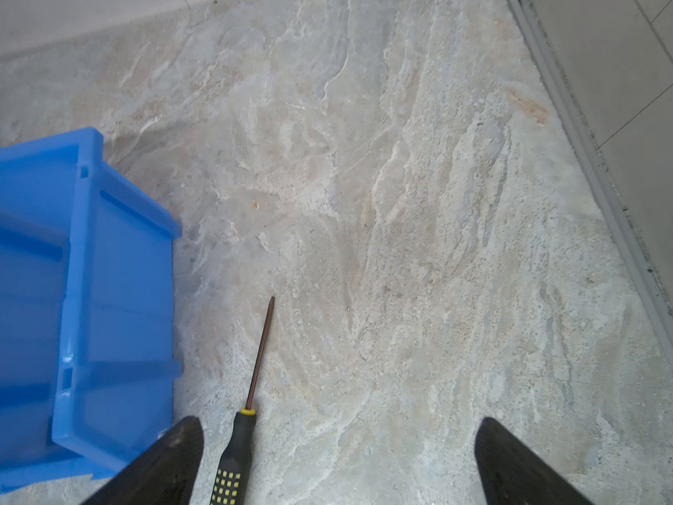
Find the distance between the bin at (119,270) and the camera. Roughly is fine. 0.22m
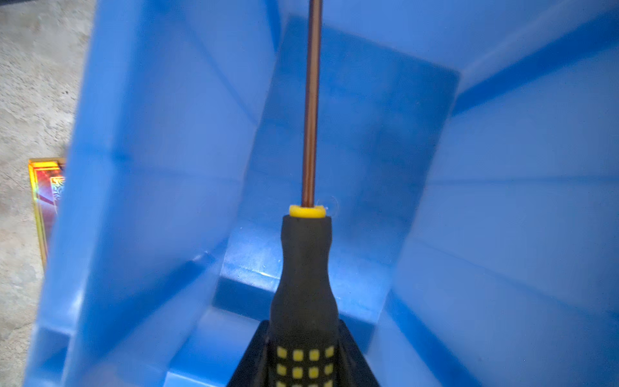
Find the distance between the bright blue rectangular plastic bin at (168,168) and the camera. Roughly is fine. 0.07m
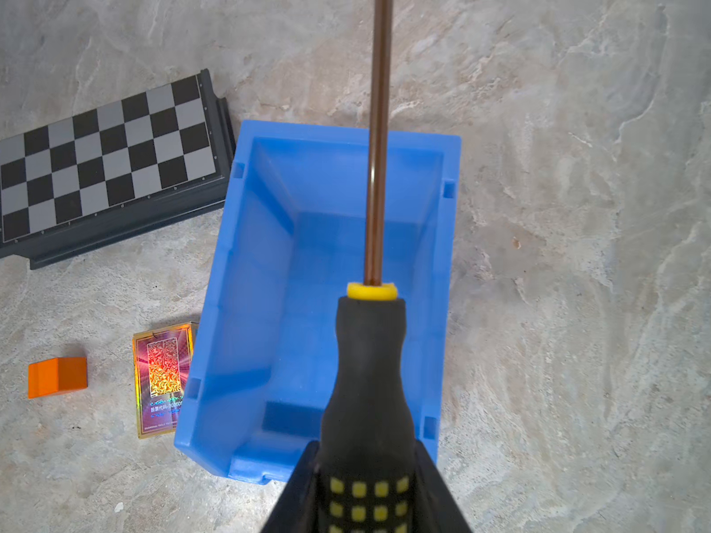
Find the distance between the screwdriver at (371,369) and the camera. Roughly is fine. 0.07m
